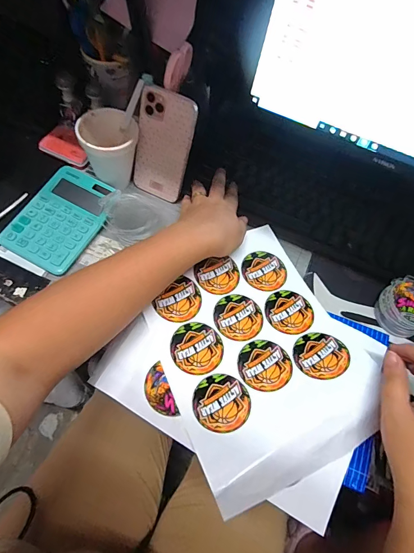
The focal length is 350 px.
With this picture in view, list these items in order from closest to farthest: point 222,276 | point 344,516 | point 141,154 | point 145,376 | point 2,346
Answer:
point 2,346 → point 145,376 → point 222,276 → point 141,154 → point 344,516

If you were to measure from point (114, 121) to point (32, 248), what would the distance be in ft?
0.664

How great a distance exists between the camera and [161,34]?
445mm

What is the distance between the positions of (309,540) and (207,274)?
2.334ft

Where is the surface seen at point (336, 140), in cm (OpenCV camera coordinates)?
(18.1, -18.9, 48.8)

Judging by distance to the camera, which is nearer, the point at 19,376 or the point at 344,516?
the point at 19,376

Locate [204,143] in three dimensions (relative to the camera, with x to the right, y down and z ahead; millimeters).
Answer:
(-3, -195, 511)

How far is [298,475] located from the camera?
0.336 meters

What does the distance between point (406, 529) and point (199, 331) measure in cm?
25.5

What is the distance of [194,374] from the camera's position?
0.373m

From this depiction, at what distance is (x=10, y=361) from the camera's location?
26.8 centimetres

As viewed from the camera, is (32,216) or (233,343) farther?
(32,216)

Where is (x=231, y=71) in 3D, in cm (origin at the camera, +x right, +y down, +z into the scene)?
(3.2, -27.4, 46.9)

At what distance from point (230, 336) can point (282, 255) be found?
0.140m

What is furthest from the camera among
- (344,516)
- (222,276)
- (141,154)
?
(344,516)

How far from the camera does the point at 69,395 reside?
2.951 ft

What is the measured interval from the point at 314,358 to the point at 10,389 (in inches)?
11.82

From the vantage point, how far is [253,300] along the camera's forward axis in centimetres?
42.9

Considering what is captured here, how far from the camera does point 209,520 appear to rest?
479 millimetres

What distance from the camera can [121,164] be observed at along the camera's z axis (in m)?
0.486

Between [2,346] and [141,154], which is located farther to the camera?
[141,154]

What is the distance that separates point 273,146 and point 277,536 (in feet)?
1.805

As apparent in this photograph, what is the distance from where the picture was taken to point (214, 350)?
0.390 m
